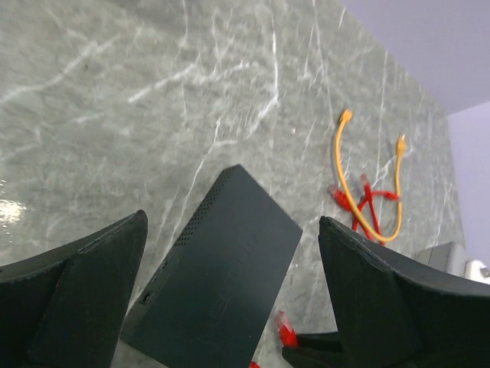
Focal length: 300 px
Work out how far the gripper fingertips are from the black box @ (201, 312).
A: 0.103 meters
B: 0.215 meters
A
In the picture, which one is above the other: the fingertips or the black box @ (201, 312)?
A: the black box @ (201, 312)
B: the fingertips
B
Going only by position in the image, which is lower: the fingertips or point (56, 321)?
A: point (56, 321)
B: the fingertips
A
